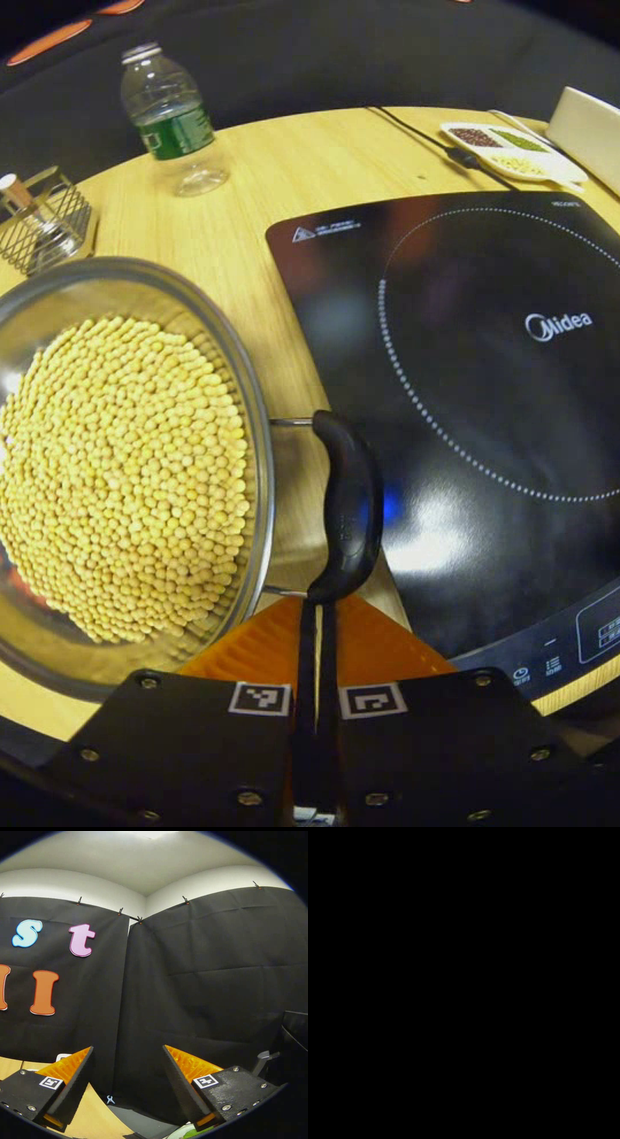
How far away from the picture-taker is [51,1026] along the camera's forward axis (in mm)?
540

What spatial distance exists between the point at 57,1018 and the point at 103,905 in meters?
1.732

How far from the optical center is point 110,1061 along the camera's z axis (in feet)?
2.427

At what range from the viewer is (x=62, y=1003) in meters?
0.593

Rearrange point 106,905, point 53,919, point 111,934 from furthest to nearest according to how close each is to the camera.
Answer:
point 106,905 > point 111,934 > point 53,919

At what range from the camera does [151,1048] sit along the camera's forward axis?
2.266 feet

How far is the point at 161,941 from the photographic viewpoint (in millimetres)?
790

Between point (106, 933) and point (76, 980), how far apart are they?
40.9cm

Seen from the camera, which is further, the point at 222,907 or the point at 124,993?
the point at 124,993

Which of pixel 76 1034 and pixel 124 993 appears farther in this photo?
pixel 124 993

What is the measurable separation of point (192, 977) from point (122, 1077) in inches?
35.25

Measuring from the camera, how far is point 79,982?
2.186 feet

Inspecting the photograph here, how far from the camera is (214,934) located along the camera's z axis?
0.582 meters

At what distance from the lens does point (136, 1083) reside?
0.671m

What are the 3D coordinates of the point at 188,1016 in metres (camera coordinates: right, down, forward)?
(0.171, 0.169, 0.624)

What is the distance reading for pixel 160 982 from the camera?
75.6 centimetres

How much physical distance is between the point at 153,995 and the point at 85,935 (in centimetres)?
57.1

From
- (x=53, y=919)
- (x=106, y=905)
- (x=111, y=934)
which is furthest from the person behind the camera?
(x=106, y=905)

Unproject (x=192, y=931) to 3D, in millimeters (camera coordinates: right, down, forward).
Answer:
(218, -317, 660)

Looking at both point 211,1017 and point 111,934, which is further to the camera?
point 111,934

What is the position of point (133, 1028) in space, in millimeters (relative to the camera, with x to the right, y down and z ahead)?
(-118, 305, 798)

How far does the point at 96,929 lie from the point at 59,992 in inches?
19.85

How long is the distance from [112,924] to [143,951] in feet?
1.054
